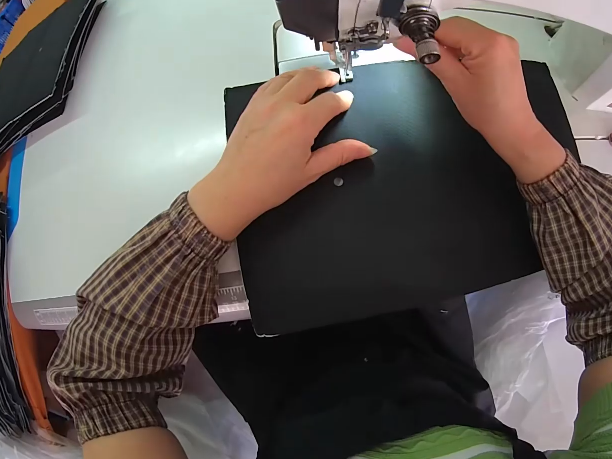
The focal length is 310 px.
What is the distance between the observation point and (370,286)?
0.26 m

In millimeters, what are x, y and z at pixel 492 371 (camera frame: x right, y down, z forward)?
(315, 255, 425)

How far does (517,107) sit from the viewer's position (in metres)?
0.16

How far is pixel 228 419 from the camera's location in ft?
2.18

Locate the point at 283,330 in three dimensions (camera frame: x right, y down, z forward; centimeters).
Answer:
(-2.1, 8.5, 25.2)

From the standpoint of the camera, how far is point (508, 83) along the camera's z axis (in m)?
0.15

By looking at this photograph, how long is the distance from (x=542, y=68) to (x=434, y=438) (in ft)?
1.35

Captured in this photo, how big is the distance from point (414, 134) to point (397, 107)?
3.1 centimetres

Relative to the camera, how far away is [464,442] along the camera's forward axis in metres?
0.19

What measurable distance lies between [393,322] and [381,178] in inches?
9.17

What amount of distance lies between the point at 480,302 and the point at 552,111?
422 mm

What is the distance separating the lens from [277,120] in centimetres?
20.3

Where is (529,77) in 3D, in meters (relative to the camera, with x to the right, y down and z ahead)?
(0.241, -0.177, 0.245)

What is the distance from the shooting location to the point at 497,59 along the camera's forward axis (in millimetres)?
148

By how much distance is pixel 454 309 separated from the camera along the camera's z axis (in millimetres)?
403

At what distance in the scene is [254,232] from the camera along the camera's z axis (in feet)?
0.83
